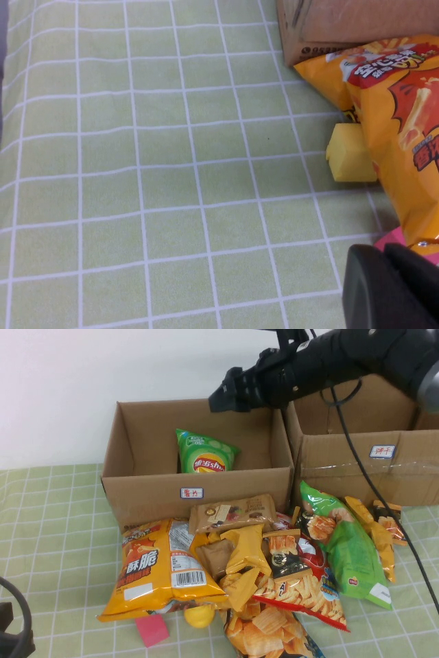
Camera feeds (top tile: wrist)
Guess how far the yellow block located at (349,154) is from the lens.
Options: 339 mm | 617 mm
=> 339 mm
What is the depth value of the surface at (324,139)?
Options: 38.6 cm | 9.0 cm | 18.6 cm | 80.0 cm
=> 38.6 cm
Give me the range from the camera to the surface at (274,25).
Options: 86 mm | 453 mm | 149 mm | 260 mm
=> 453 mm
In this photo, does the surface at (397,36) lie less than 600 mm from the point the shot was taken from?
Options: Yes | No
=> Yes
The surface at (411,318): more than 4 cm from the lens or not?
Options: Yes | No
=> Yes
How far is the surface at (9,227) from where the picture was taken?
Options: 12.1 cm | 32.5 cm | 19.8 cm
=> 32.5 cm
